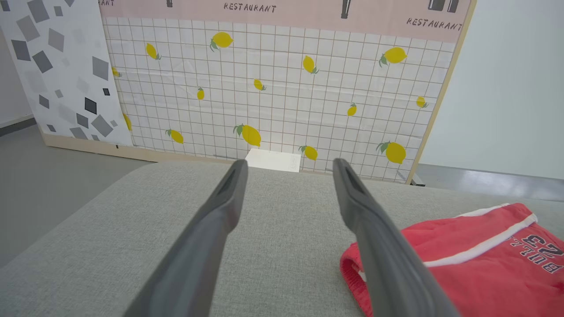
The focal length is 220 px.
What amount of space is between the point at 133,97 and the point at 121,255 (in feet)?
2.84

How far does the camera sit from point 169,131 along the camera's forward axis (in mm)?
943

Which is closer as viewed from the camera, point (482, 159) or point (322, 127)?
point (322, 127)

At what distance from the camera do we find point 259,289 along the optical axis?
196mm

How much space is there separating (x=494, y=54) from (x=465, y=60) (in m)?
0.11

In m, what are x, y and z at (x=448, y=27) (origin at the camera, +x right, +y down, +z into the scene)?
(0.520, -0.378, 0.646)

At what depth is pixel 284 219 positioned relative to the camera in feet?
0.91

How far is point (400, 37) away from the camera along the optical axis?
2.214 feet

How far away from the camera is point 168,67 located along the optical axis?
81.1cm

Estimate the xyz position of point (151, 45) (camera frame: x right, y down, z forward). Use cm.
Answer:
(-47.9, -38.6, 78.0)

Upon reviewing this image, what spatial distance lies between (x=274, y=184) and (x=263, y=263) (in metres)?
0.15

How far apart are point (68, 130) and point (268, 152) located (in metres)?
1.01

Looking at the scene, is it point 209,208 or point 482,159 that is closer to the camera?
point 209,208

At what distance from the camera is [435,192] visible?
37.1cm

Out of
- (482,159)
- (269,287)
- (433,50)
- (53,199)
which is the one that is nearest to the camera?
(269,287)

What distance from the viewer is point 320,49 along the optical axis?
720 millimetres

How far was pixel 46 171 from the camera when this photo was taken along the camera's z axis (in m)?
0.92

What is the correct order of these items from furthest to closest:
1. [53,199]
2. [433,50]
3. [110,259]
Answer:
[53,199], [433,50], [110,259]

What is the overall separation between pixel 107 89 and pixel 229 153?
1.887 ft

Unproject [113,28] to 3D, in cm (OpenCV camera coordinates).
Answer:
(-61.8, -44.7, 76.9)

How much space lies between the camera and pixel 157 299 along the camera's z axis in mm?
51

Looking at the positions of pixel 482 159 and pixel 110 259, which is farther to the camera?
pixel 482 159

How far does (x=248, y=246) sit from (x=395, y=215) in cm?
20.5
